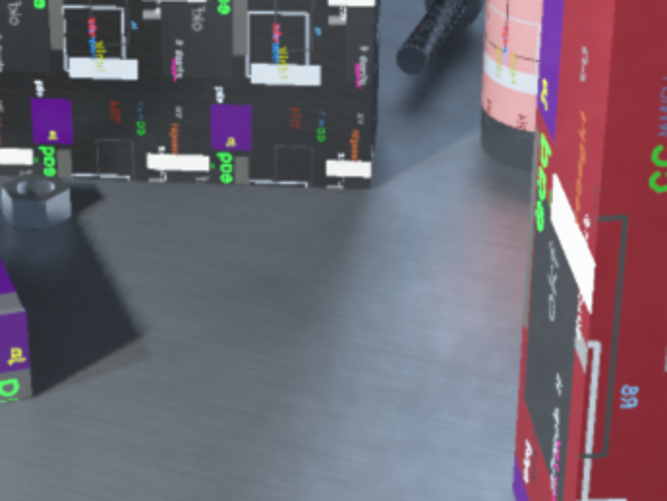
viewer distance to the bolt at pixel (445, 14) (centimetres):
76.5
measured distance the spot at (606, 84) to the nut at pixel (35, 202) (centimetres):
28.6
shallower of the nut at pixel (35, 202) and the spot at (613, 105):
spot at (613, 105)
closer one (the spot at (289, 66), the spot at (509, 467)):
spot at (509, 467)
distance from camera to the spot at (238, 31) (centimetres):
63.9
